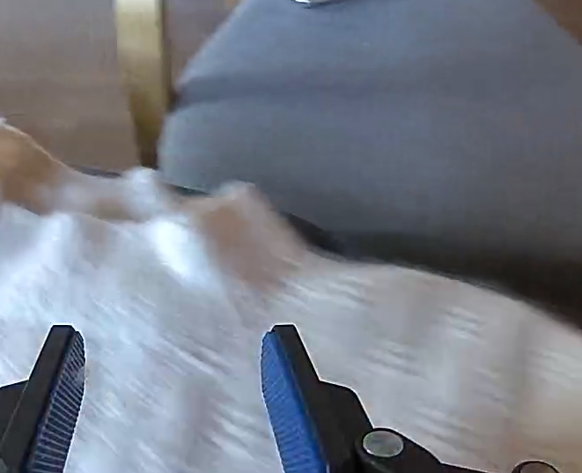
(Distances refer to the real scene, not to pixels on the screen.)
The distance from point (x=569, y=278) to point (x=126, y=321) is 28.2 cm.
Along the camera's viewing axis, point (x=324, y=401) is 9.5 cm out.
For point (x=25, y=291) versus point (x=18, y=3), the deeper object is point (x=18, y=3).
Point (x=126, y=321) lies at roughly 16.8 cm from the camera.
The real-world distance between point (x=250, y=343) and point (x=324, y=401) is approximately 7.9 cm.
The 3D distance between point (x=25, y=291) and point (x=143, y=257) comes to 4.4 cm.
